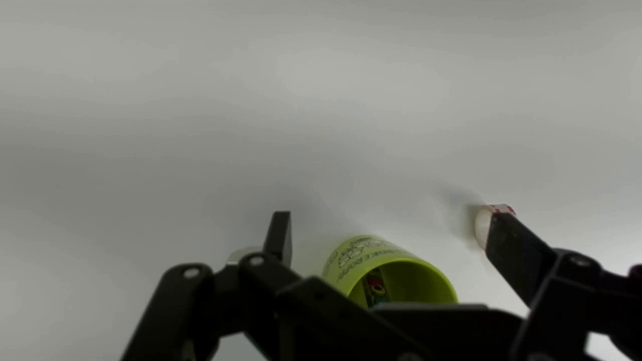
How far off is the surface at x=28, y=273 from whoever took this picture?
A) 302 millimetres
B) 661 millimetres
A) 302 millimetres
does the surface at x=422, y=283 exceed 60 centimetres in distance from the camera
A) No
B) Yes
A) No
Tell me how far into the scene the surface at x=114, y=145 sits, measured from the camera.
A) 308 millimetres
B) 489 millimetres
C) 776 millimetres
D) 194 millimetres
A) 308 millimetres
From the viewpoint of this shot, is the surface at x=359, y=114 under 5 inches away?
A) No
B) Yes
A) No
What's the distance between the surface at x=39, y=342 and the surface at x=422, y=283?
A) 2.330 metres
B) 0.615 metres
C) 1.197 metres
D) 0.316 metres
D) 0.316 metres
